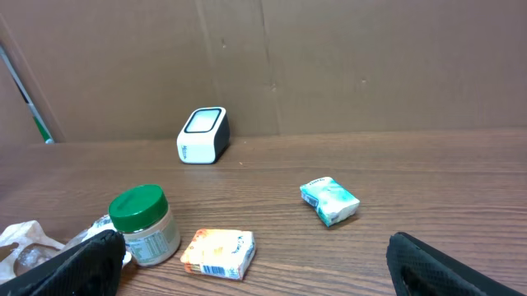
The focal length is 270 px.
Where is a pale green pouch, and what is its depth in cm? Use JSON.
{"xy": [333, 202], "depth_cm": 34.6}
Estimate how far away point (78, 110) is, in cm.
85.0
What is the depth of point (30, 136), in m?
1.00
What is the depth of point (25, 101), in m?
0.97
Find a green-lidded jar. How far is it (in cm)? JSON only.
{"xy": [140, 212], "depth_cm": 30.4}
